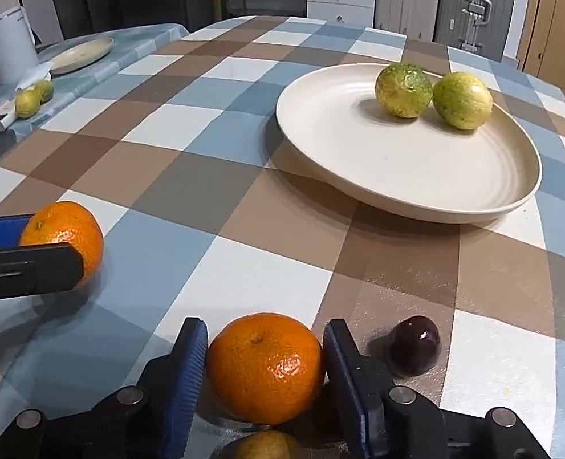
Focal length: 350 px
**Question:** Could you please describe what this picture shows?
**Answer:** A dark gripper is positioned around an orange fruit on a checked tablecloth, with another orange fruit, a small dark round object and a pale plate holding two greenish-yellow fruits nearby.

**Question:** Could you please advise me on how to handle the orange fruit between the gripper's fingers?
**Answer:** Please grip it gently but securely so that it isn't bruised or dropped.

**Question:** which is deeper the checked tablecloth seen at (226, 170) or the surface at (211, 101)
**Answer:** the surface at (211, 101)

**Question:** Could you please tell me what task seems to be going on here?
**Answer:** Picking up an orange fruit.

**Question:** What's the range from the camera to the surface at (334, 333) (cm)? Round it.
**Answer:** 11 centimeters

